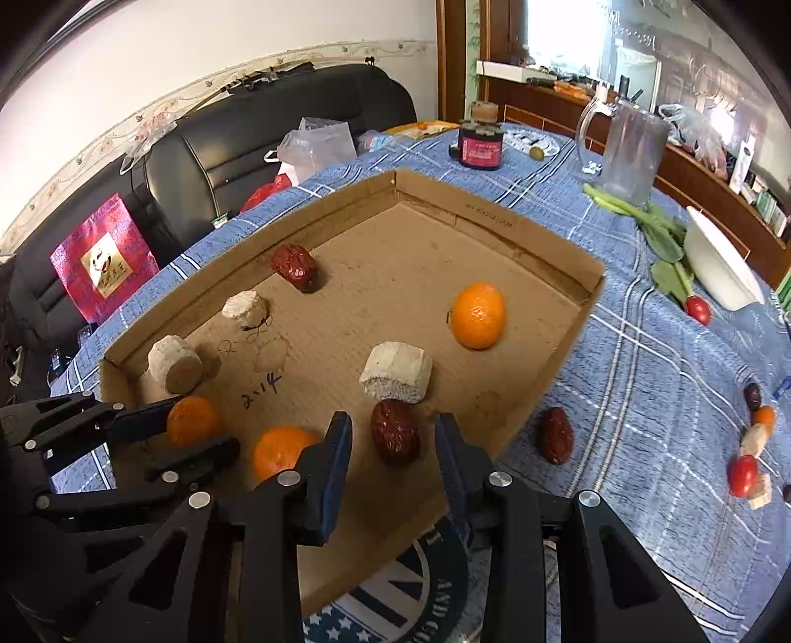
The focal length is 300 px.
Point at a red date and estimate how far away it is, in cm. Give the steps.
Location: (396, 430)
Edges: (371, 435), (419, 429)
Size in pixels = √((419 − 371)² + (435 − 429)²) = 48 px
Physical size ≈ 2.2 cm
Distance from the camera = focal length × physical size / size in pixels = 300 × 2.2 / 48 = 13.8 cm
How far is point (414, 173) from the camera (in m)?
0.24
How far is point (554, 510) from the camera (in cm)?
6.5
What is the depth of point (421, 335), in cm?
18.2
